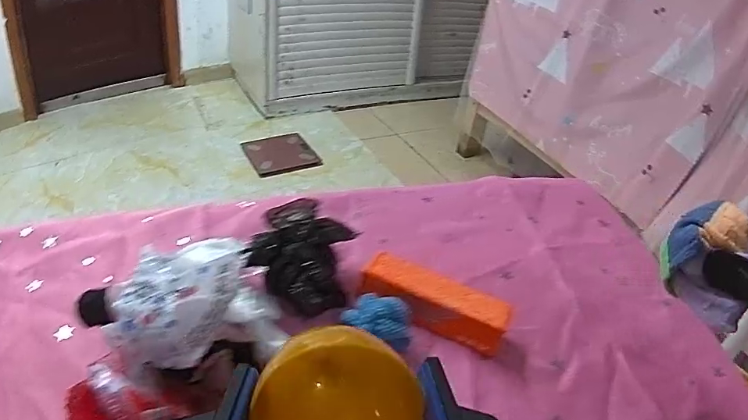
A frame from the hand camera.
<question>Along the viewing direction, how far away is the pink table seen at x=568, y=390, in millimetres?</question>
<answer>It's 252 mm away.</answer>
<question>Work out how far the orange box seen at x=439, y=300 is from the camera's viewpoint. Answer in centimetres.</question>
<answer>It's about 27 cm away.</answer>
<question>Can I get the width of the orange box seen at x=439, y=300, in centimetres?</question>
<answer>I'd estimate 3 cm.</answer>
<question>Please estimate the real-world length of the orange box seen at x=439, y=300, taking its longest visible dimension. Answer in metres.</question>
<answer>Around 0.09 m long.</answer>
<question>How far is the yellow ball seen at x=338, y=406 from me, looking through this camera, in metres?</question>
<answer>Close to 0.10 m.</answer>
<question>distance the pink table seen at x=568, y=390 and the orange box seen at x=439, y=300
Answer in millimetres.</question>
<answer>About 96 mm apart.</answer>
